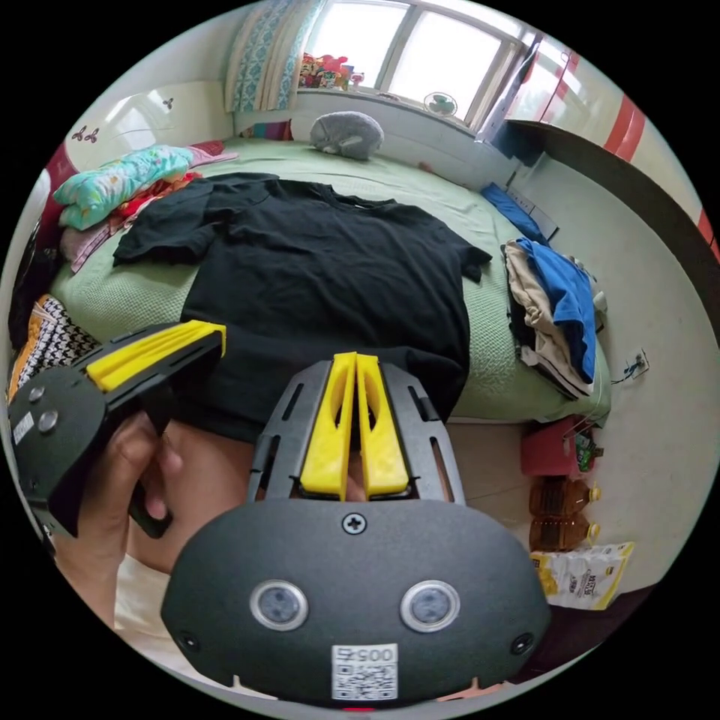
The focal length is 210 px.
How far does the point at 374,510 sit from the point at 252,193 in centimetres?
58.4

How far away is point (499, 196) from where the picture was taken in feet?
3.26

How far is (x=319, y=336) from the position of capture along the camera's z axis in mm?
274

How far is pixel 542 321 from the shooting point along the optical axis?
0.823 ft

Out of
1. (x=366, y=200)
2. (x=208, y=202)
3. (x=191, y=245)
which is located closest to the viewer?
(x=191, y=245)

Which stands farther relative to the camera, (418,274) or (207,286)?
(418,274)

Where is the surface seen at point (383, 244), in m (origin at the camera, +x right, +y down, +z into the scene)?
(0.044, -0.240, 0.384)

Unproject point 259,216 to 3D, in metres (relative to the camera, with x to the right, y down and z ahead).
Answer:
(-0.211, -0.303, 0.338)

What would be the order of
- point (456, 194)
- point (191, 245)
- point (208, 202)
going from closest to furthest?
point (191, 245) → point (208, 202) → point (456, 194)

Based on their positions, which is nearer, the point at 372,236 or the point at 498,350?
the point at 498,350

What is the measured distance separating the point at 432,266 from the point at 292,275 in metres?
0.26

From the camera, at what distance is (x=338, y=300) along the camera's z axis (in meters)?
0.29

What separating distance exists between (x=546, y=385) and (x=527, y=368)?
0.273 ft

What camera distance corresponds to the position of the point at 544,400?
356 mm

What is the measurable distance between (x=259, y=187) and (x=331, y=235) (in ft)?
0.85

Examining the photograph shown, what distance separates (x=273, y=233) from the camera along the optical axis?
33.2 cm

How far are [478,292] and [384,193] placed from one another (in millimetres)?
458

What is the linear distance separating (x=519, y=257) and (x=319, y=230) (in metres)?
0.45

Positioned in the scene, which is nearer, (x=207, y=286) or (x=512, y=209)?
(x=207, y=286)

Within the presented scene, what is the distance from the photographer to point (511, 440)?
0.81 m

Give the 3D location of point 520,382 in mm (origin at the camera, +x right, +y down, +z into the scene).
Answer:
(305, 37, 334)

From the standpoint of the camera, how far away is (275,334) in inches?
10.34

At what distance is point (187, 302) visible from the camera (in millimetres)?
243
